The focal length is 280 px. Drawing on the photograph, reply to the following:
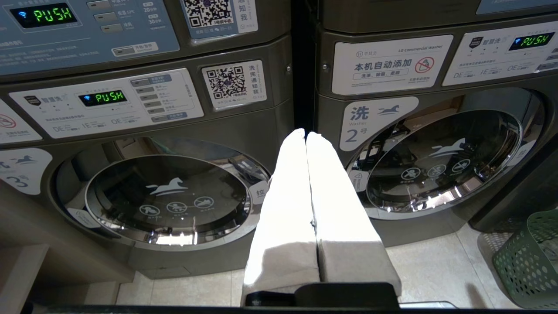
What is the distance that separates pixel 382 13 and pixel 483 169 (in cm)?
68.1

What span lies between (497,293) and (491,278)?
0.057 m

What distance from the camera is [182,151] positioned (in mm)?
627

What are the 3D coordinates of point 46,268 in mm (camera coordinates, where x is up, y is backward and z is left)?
(-395, -1024, 837)

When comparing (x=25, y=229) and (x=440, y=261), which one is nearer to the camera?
(x=25, y=229)

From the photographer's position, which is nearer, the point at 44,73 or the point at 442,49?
the point at 44,73

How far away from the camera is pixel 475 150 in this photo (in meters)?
0.776

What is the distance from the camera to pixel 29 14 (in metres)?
0.367

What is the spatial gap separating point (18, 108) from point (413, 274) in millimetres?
1345

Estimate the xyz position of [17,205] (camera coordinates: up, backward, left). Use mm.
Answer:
(-122, -746, 686)

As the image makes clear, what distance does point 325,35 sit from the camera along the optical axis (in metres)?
0.479

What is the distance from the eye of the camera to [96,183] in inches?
28.05

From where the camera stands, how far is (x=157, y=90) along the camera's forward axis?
1.583ft

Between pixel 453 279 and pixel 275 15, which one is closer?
pixel 275 15

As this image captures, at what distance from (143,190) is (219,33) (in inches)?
19.19

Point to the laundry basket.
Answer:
[529, 257]

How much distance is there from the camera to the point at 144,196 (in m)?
0.758

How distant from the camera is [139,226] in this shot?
2.859 feet
